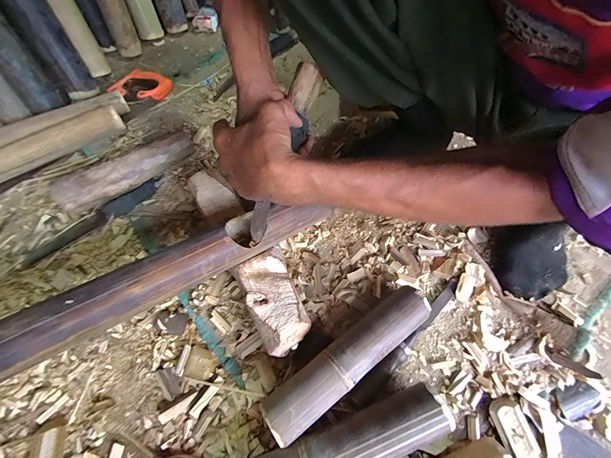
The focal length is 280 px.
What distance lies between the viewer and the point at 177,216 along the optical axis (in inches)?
20.59

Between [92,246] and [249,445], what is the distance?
1.389 ft

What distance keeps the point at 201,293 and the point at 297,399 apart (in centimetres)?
22.3

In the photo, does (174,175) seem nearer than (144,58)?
Yes

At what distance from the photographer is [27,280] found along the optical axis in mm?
461

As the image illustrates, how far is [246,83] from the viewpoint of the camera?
1.030ft

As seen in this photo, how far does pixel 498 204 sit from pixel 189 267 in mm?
346

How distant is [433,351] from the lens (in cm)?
41.3

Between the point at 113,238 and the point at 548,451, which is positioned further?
the point at 113,238

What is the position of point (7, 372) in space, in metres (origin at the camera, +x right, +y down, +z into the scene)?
(-0.324, 0.156, 0.300)

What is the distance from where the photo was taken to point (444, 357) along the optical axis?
0.406 m

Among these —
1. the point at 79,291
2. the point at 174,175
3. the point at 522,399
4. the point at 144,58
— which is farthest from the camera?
the point at 144,58

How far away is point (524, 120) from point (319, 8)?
0.258 meters

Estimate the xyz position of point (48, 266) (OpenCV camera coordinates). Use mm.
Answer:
(-441, 65, 473)

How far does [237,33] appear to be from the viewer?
0.999 ft

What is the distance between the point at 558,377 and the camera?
0.386 metres

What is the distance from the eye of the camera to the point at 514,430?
35.6 centimetres

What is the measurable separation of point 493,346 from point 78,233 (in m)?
0.718

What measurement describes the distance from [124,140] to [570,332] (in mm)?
880

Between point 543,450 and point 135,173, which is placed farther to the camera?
point 135,173

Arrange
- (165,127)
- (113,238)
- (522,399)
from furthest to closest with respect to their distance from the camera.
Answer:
(165,127)
(113,238)
(522,399)

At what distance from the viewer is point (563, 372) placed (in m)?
0.386

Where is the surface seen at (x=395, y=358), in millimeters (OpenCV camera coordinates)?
(128, 185, 393)
